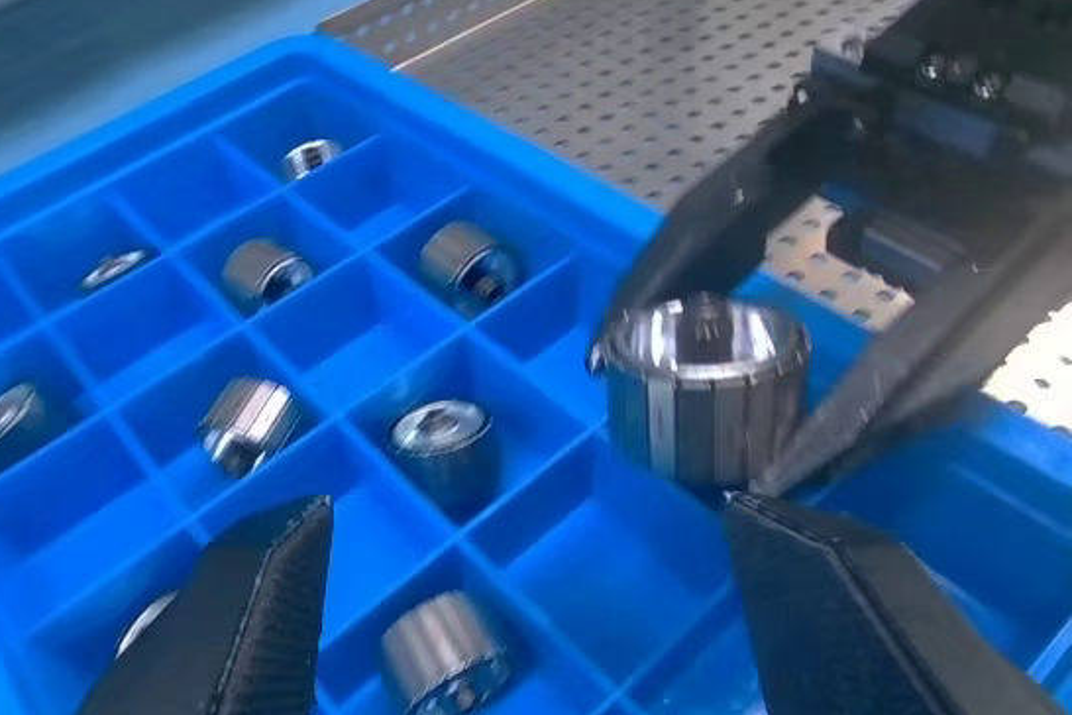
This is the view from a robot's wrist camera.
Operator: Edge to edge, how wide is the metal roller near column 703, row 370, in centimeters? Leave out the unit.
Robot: 3.4
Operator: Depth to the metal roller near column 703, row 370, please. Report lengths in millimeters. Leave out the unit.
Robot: 133
